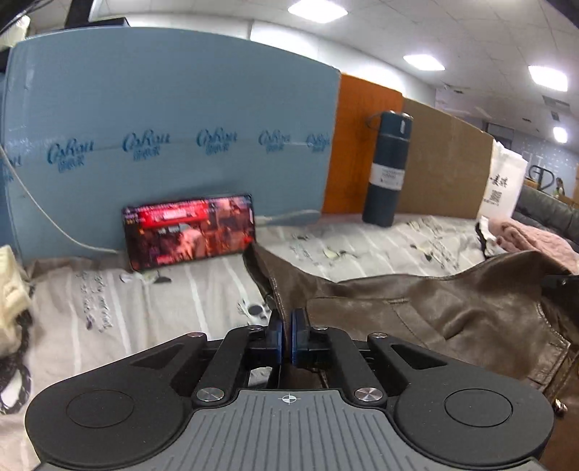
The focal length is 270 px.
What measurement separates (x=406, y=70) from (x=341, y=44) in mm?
1520

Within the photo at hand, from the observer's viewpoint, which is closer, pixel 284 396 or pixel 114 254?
pixel 284 396

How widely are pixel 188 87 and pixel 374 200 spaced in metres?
0.38

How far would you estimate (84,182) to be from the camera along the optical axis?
0.22 metres

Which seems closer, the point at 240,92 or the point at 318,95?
the point at 240,92

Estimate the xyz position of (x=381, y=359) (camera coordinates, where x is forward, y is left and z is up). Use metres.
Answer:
(0.080, -0.030, -0.036)

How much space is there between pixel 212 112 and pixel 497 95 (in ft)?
19.34

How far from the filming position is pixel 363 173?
528 millimetres

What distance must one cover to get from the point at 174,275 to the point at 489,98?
6.31 meters

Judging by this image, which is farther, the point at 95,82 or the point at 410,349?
the point at 95,82

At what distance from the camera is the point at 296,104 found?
0.35 metres

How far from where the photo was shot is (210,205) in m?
0.31

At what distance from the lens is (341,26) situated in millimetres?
2930

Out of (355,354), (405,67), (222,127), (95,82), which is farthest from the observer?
(405,67)

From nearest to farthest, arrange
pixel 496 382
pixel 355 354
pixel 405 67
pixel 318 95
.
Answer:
pixel 496 382 → pixel 355 354 → pixel 318 95 → pixel 405 67

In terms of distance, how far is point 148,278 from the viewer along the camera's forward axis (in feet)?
0.80

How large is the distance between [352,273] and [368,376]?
0.851ft

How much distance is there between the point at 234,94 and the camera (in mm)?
289

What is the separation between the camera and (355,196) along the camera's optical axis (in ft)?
1.78

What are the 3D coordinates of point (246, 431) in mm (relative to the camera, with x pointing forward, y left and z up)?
(47, 9, -38)

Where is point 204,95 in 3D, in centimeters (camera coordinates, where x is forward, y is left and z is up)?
(26.5, 10.1, 17.9)

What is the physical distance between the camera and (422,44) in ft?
9.05

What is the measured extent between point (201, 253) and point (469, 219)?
0.77 metres
